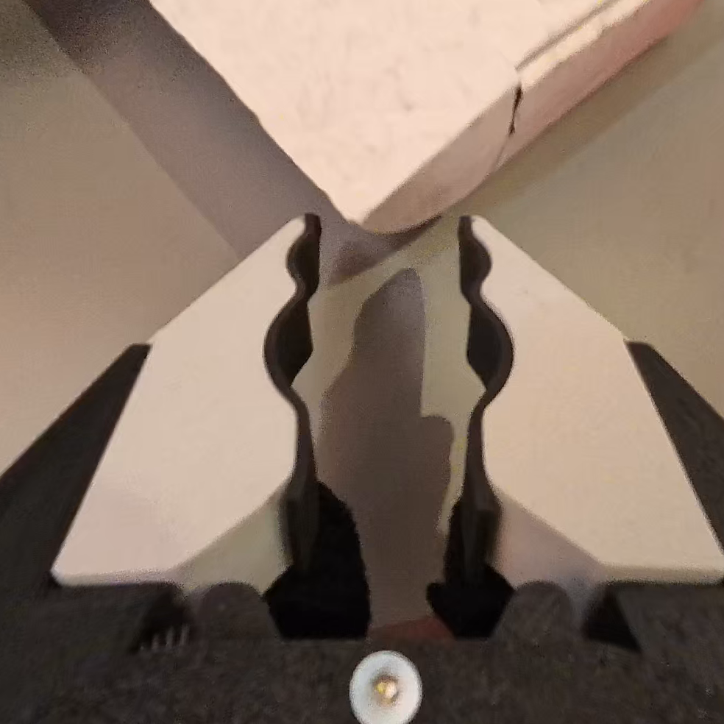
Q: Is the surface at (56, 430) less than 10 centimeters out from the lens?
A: yep
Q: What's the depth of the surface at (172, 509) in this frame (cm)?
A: 7.3 centimeters
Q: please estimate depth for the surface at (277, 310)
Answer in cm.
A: 10.1 centimeters
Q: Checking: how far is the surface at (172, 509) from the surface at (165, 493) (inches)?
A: 0.1 inches
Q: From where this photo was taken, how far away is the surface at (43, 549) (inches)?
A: 2.8 inches
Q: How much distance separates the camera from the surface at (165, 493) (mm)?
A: 75 millimeters
